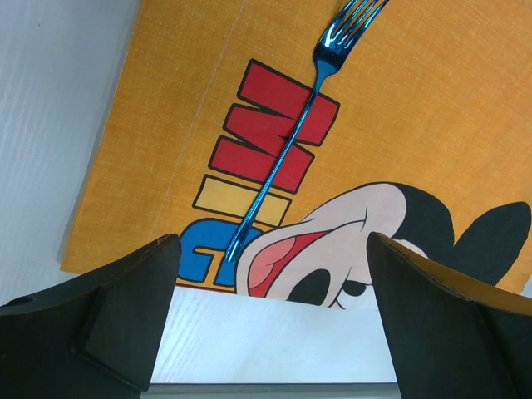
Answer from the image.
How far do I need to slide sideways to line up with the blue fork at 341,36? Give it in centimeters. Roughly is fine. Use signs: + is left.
-4

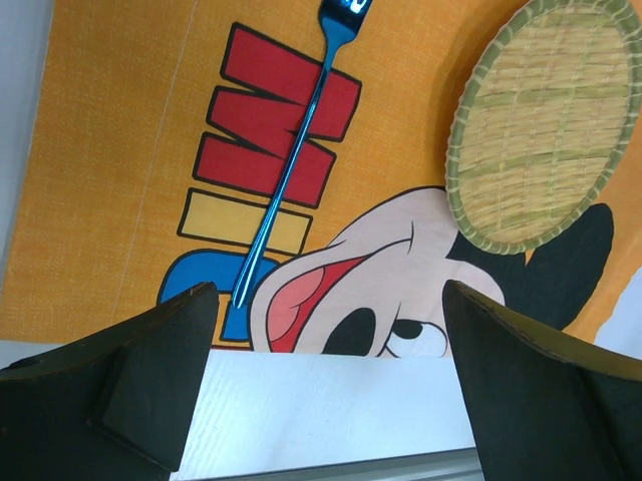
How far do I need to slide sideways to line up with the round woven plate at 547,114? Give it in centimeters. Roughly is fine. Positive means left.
-15

